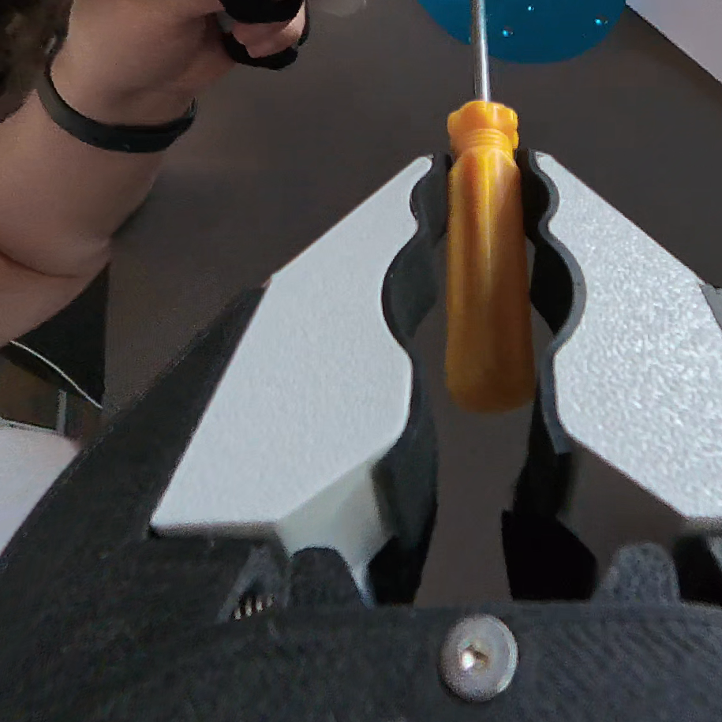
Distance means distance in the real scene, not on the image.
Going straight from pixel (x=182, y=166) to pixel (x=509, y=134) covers 30.5 cm.
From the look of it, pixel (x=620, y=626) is 5.5 cm from the camera.
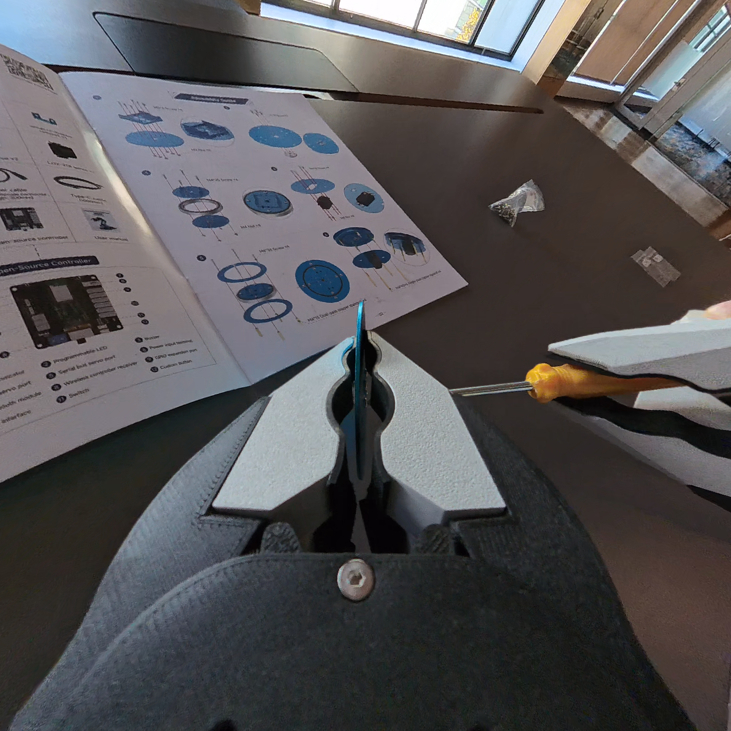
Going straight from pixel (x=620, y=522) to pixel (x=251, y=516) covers 26.0 cm.
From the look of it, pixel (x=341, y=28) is 296.7 cm from the camera.
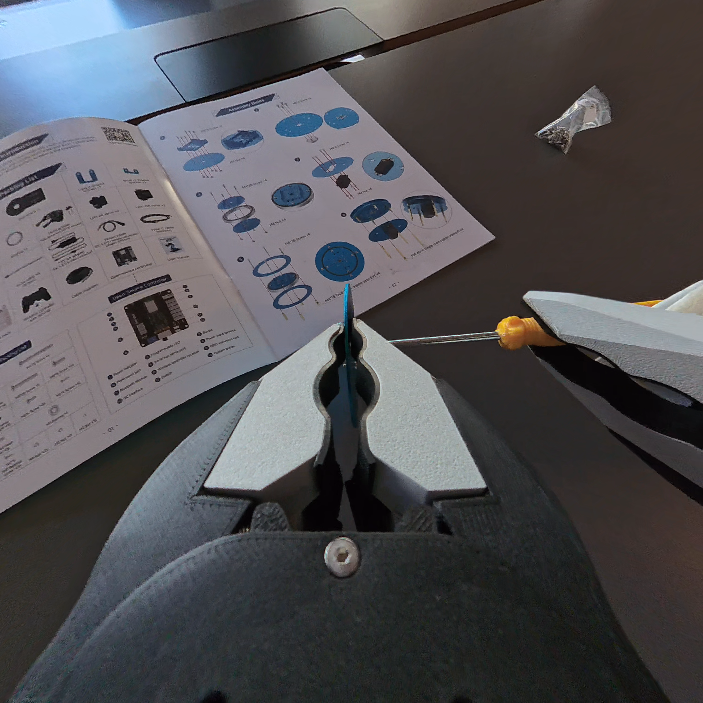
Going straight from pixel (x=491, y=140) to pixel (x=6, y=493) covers 47.2 cm.
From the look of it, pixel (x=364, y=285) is 23.2 cm from the camera.
